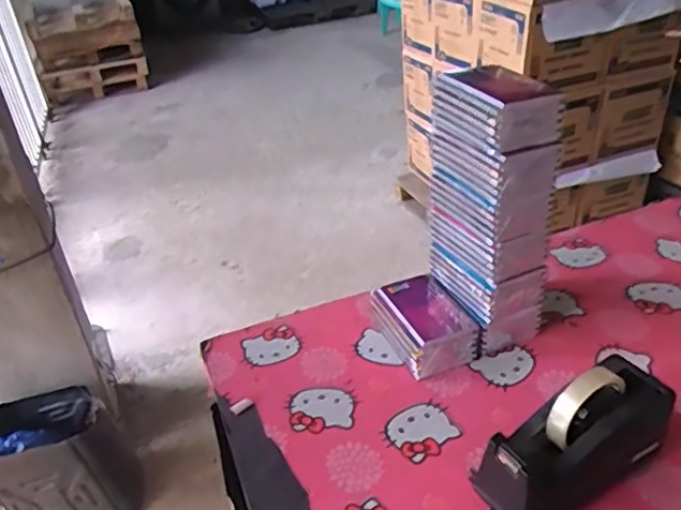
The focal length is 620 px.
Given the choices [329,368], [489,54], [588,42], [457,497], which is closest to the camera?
[457,497]

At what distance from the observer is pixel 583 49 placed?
214.6cm

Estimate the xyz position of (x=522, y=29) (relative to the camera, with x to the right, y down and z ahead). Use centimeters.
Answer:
(60.0, -74.4, 205.6)

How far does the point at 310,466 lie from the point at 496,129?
42.9 cm

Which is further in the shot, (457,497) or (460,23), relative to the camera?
(460,23)

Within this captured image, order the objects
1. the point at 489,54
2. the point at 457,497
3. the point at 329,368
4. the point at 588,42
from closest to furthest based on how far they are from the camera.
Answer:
the point at 457,497 → the point at 329,368 → the point at 588,42 → the point at 489,54

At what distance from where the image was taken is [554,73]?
7.091 ft

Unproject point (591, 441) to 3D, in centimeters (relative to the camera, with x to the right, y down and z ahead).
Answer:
(24.4, 18.3, 61.0)

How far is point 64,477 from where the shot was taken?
1.46m

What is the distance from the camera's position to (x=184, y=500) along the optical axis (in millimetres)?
1735

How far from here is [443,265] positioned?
2.876 ft

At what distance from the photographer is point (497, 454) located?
1.960 ft

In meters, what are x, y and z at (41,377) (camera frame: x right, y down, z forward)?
(-0.816, 0.335, 1.650)

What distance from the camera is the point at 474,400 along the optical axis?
774 mm

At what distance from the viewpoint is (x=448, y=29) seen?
2.52m

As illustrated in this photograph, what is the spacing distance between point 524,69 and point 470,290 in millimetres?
1517

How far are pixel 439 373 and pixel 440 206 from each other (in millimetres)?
220

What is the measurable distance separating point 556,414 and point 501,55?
1.95 metres

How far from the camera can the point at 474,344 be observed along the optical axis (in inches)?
32.30

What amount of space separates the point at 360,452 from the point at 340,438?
3.2 cm

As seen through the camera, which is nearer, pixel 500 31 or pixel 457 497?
pixel 457 497

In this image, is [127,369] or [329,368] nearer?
[329,368]

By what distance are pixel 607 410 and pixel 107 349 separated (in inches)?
82.05
